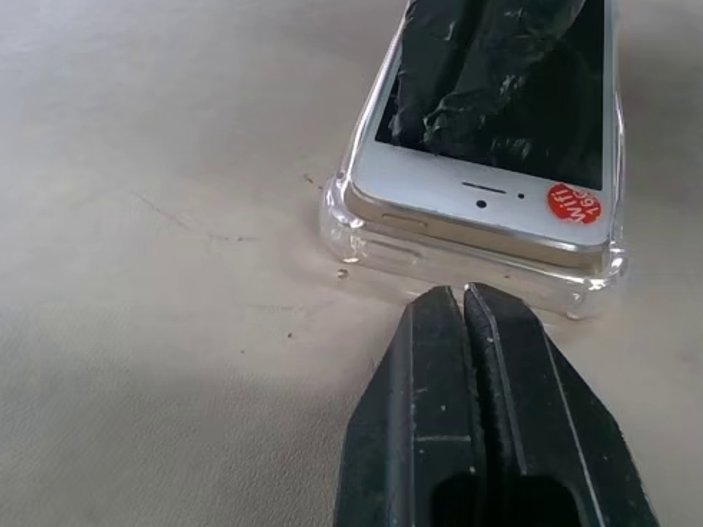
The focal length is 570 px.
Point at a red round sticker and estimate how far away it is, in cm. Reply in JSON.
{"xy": [570, 202], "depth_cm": 10.9}
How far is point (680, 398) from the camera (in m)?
0.101
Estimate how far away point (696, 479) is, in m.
0.091
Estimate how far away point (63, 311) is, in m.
0.098
